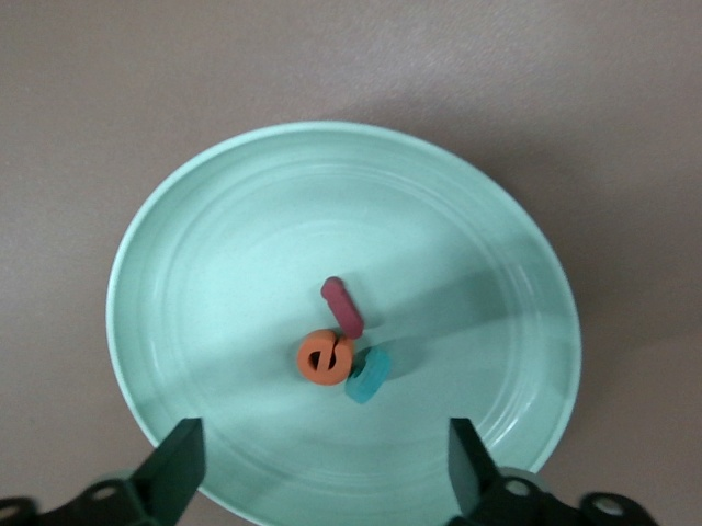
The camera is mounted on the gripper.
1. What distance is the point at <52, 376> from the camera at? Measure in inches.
9.0 inches
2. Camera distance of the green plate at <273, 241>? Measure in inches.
7.2 inches
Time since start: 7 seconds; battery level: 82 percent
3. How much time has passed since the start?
7 seconds have passed since the start.
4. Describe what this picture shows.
Three small colourful pieces sit close together on a pale green plate on a brownish surface, with two black gripper fingers at the bottom edge.
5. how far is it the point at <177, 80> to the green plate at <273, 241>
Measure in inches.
3.0 inches
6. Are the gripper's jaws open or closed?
Open
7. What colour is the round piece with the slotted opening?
Orange
